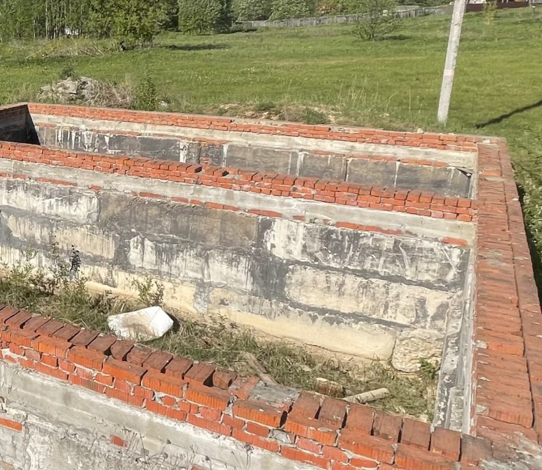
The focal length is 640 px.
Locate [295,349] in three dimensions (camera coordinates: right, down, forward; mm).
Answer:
(235, 1249, 7071)

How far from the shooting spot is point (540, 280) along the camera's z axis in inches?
307

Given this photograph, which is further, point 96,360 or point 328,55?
point 328,55

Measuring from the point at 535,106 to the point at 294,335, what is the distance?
1408cm

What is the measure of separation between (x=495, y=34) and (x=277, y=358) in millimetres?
34438

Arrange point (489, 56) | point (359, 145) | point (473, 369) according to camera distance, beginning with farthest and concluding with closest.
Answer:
point (489, 56), point (359, 145), point (473, 369)

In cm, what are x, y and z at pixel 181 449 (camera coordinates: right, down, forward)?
(-47, 111, 325)

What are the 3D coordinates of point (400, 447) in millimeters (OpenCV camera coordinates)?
(545, 927, 2879)

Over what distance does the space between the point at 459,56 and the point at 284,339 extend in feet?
84.2

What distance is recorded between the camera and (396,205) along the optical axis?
665 centimetres

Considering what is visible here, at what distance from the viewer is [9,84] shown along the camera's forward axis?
22132 mm

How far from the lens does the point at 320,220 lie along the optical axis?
685 centimetres

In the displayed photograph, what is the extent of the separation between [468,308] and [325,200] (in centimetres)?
198

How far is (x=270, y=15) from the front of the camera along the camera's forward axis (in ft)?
257

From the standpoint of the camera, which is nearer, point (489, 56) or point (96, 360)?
point (96, 360)

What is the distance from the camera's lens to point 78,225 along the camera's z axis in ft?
25.8

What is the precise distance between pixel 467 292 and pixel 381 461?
316cm

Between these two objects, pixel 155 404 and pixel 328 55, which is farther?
pixel 328 55

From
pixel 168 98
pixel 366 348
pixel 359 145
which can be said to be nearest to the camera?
pixel 366 348

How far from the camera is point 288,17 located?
73060 mm

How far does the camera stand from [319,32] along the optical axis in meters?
49.0

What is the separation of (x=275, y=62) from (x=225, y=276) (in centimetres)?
2435

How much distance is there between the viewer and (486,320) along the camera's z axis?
4.27m
